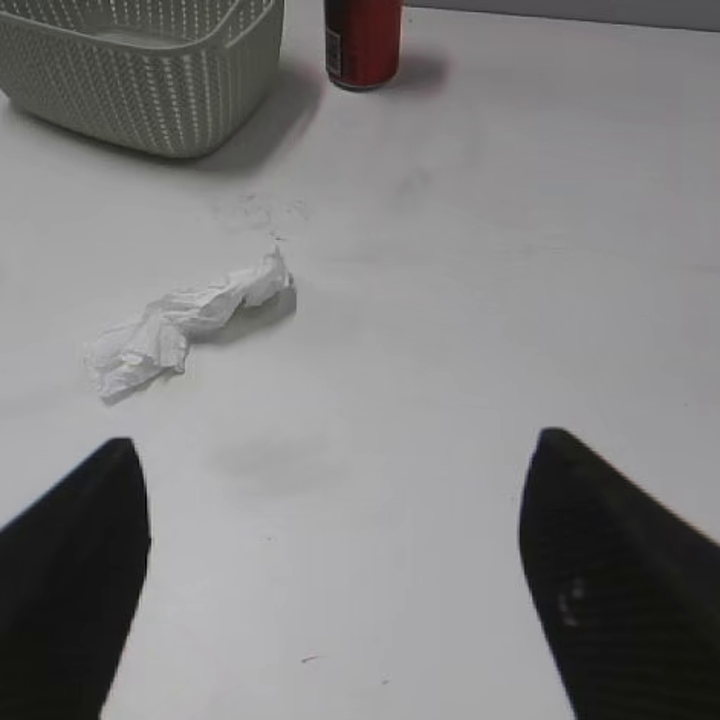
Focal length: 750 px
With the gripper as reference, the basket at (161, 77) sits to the left.
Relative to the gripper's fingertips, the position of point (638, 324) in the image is higher.
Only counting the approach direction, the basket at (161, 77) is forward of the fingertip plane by 15 inches.
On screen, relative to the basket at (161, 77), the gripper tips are lower.
